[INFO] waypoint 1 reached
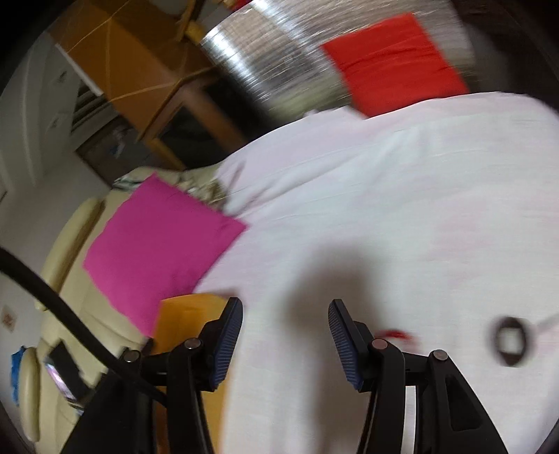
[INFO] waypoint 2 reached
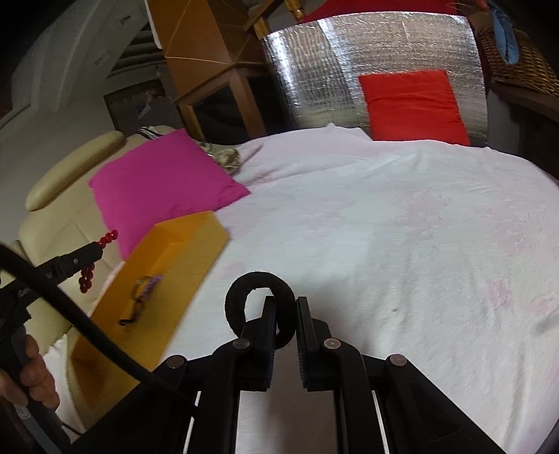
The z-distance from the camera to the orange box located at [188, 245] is 28.7 centimeters.
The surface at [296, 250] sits 30.3 centimeters from the camera.
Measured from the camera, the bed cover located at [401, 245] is 24.6 centimeters away.
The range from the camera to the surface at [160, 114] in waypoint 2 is 317.7 centimeters.
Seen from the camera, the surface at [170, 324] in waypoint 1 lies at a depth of 39.1 centimeters.
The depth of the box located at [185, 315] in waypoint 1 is 42.2 centimeters.
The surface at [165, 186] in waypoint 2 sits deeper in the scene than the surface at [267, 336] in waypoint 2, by 38.7 centimeters.
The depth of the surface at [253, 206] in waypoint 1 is 55.9 centimeters.
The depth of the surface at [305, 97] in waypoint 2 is 85.9 centimeters.
